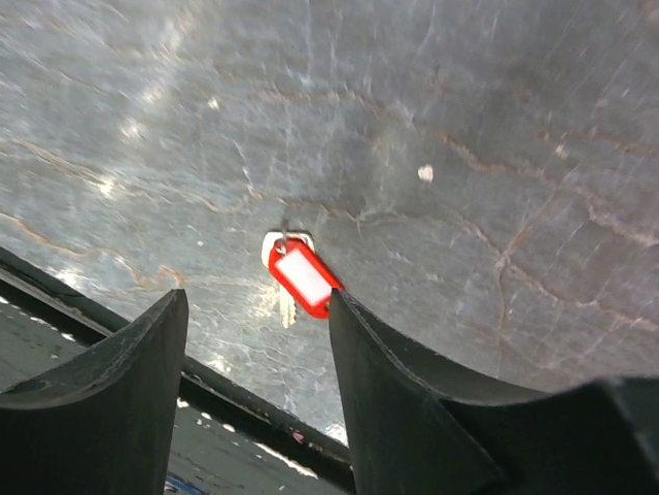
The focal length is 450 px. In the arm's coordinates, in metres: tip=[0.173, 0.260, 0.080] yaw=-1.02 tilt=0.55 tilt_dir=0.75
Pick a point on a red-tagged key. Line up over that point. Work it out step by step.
Red-tagged key: at (300, 270)
Spot straight below the gripper: (276, 236)
Offset right in the picture ≈ 0.013 m
Offset up in the picture ≈ -0.016 m
Picture right, in the arm's axes = (cos(yaw), sin(yaw)) = (cos(-1.02), sin(-1.02)) = (0.523, -0.852)
Picture up, in the arm's axes = (-sin(yaw), cos(yaw)) = (0.852, 0.523)
Move = offset right × picture right + offset up × picture up = 0.013 × (0.523, -0.852) + (-0.016) × (0.852, 0.523) = (-0.007, -0.019) m
Goal = tip + move = (0.173, 0.260) + (-0.007, -0.019) = (0.166, 0.241) m
Length of the move = √((-0.007)² + (-0.019)²) = 0.02025 m
Already lined up (within 0.02 m)? 0.02025 ≥ 0.02, so no
